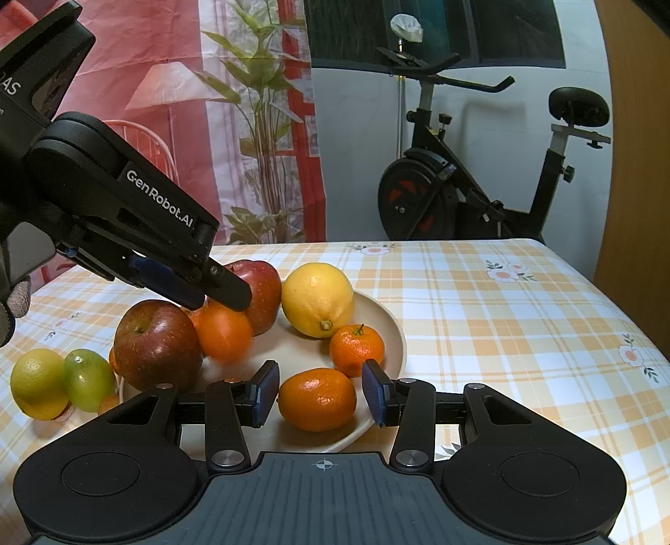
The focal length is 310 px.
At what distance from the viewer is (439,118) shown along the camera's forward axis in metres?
0.987

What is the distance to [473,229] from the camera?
1.057 meters

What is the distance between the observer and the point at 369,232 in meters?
1.596

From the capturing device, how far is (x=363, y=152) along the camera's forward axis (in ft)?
4.693

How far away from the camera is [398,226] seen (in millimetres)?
1394

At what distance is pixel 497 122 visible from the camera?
101.5cm

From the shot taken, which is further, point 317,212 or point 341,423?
point 317,212

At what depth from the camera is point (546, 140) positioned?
852mm

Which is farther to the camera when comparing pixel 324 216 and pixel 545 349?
pixel 324 216

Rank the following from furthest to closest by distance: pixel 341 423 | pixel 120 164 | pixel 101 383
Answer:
pixel 101 383 > pixel 341 423 > pixel 120 164

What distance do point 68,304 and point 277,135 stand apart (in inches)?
29.66

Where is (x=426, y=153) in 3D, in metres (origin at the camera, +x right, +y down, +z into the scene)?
(0.420, -0.563, 1.111)

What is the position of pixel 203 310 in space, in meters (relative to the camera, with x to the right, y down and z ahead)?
(-0.075, 0.011, 0.191)

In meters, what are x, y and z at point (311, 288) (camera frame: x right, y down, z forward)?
(-0.007, -0.004, 0.219)

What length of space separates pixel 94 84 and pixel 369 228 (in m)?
1.378

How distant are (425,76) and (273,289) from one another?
3.406ft

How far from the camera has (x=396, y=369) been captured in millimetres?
174

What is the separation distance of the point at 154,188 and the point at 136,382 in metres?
0.125

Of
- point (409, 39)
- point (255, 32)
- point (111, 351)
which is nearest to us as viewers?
point (111, 351)

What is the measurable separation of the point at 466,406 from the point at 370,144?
5.146 ft

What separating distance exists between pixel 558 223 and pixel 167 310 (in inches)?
51.40

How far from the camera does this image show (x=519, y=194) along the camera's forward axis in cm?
105.4

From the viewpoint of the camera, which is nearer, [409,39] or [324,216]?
[324,216]
